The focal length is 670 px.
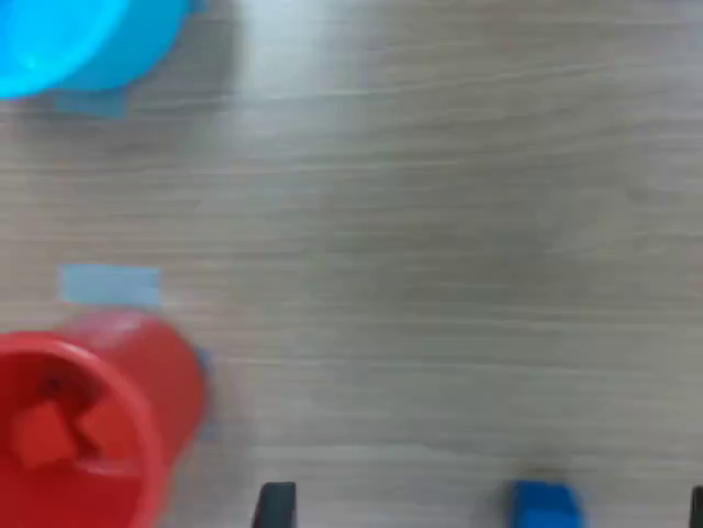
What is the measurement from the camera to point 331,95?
0.28m

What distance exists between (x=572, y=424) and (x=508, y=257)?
0.260 feet

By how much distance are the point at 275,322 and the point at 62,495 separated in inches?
4.57

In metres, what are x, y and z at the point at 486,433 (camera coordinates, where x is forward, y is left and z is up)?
(0.300, -0.060, -0.074)

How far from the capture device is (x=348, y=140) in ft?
0.92

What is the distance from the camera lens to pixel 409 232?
0.29 m

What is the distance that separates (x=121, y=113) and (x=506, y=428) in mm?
215

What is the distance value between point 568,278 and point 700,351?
6.3 cm

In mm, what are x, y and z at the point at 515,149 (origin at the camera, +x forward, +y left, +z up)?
(276, -68, 48)

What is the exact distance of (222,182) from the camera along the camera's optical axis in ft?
0.95

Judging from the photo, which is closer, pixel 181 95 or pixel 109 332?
pixel 109 332

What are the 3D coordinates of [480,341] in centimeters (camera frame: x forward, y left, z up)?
(29.2, -5.7, -3.3)

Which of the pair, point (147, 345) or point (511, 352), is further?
point (511, 352)

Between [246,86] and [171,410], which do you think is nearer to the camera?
[171,410]

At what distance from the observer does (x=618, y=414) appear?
293 millimetres

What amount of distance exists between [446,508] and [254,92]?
20.3cm

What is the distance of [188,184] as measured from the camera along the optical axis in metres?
0.29

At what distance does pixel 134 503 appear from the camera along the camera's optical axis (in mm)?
276

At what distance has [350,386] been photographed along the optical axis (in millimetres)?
301

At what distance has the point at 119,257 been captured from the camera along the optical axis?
0.30m

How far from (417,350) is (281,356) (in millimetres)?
61
